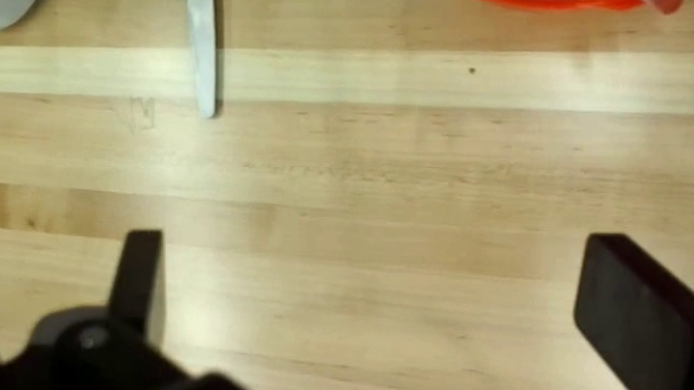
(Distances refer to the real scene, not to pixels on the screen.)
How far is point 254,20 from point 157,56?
5.8 centimetres

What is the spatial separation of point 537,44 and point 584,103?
3.4 centimetres

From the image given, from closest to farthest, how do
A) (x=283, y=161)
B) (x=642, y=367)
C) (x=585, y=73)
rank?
(x=642, y=367) → (x=585, y=73) → (x=283, y=161)

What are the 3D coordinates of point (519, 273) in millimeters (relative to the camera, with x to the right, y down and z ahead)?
(79, 37, 375)

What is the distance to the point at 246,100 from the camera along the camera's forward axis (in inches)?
15.42

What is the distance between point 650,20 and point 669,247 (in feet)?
0.331

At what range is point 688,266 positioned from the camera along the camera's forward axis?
36.2cm

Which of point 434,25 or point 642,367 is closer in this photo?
point 642,367

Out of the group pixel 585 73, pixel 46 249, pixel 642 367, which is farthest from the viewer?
pixel 46 249

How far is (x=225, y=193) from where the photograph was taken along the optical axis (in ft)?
1.306

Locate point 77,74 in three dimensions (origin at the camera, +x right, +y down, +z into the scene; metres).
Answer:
(-0.151, -0.068, 0.408)

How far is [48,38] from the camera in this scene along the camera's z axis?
40.9 cm

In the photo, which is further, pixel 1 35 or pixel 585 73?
pixel 1 35

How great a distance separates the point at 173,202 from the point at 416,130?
0.440 ft

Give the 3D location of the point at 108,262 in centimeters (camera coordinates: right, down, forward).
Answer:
(-13.3, 3.8, 41.3)

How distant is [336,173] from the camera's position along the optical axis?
0.387m

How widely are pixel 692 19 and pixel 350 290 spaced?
19.6 centimetres

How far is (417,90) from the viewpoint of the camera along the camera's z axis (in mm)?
376

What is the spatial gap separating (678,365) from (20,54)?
38.3 cm

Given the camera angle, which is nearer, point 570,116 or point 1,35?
point 570,116

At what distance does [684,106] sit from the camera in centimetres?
35.8

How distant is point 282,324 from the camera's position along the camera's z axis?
1.307 ft

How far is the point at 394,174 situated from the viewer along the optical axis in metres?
0.381
